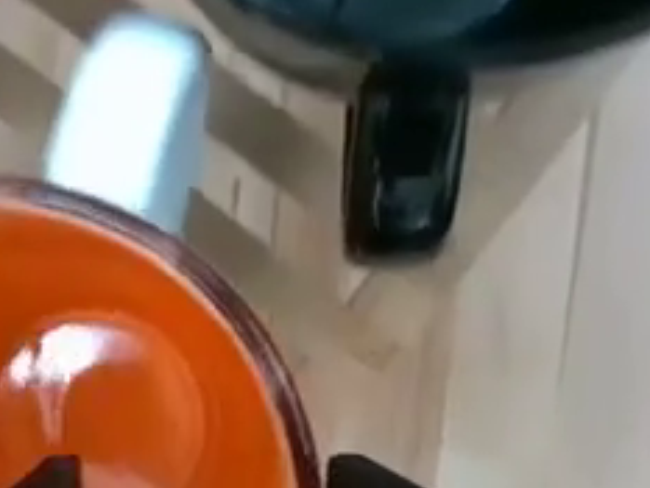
As far as I can tell, the surface at (x=564, y=93) is 38.8 centimeters from the camera.
Measured from the camera, the surface at (x=450, y=330) is 37.9 centimeters away.
The distance separating the surface at (x=564, y=93) and the surface at (x=520, y=107) is roughly 1.7 centimeters.
